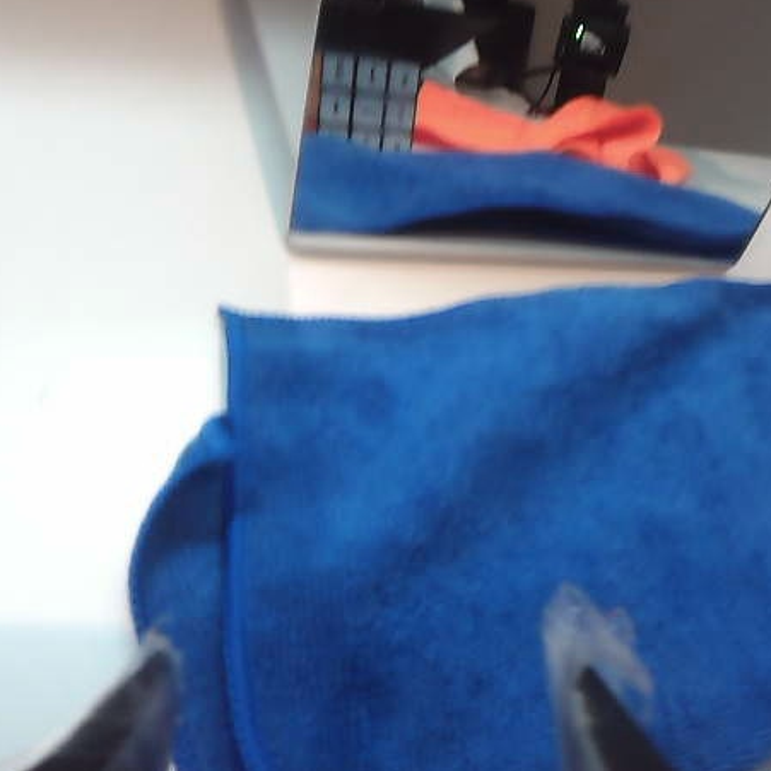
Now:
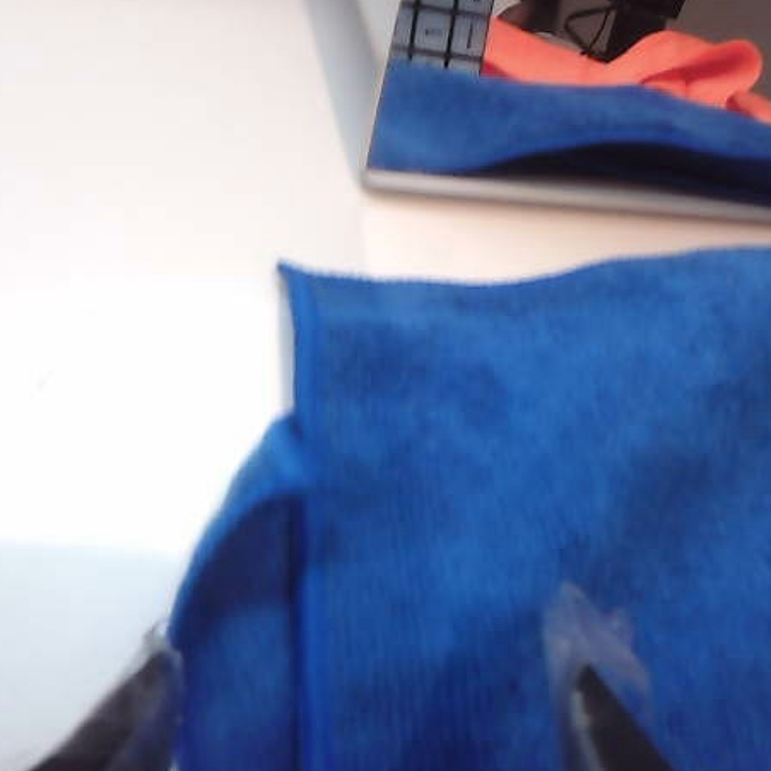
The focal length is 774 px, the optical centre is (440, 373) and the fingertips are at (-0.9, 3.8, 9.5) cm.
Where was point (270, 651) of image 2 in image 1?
[207, 570]
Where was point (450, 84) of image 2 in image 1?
[368, 162]
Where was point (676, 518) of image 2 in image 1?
[517, 483]
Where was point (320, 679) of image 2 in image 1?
[239, 585]
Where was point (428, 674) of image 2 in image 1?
[315, 580]
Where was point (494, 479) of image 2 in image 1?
[378, 456]
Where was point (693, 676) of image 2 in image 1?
[521, 588]
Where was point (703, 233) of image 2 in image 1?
[570, 274]
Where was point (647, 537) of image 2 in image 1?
[492, 495]
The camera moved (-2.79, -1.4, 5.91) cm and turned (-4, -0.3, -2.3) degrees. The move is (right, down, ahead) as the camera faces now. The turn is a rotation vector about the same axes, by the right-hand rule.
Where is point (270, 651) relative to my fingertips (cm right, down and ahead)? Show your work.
Same point in image 1: (207, 570)
Lens distortion: small
Corrected for the turn = (207, 570) rotated by (4, 0.3, 2.3) degrees = (208, 504)
Disparity in y = 504 - 651 = -147 px
Pixels from centre = 504 - 373 = 131 px
Depth = (focal length * move down - pixels from centre * move ahead) / disparity = (774 * (-1.4) - 131 * 5.91) / (-147) = (-1083.6 - 774.21) / (-147) = -1857.81 / (-147) = 12.6 cm
Right of the camera = (x - centre x) * depth / focal length = (270 - 440) * 12.6 / 774 = -2.8 cm
Down from the camera = (y - centre y) * depth / focal length = (651 - 373) * 12.6 / 774 = 4.5 cm
Offset = (right, down, depth) - fingertips = (-2.8, 4.5, 12.6) - (-0.9, 3.8, 9.5) = (-1.9, 0.7, 3.1) cm
Is that point where the fingertips would close? no
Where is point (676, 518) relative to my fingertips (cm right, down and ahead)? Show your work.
Same point in image 1: (517, 483)
Lens distortion: small
Corrected for the turn = (517, 483) rotated by (4, 0.3, 2.3) degrees = (517, 431)
Disparity in x = 517 - 676 = -159 px
Pixels from centre = 517 - 440 = 77 px
Depth = (focal length * move right - pixels from centre * move ahead) / disparity = (774 * (-2.79) - 77 * 5.91) / (-159) = (-2159.46 - 455.07) / (-159) = -2614.53 / (-159) = 16.4 cm
Right of the camera = (x - centre x) * depth / focal length = (676 - 440) * 16.4 / 774 = 5.0 cm
Down from the camera = (y - centre y) * depth / focal length = (518 - 373) * 16.4 / 774 = 3.1 cm
Offset = (right, down, depth) - fingertips = (5.0, 3.1, 16.4) - (-0.9, 3.8, 9.5) = (5.9, -0.7, 6.9) cm
Is that point where the fingertips would close? no
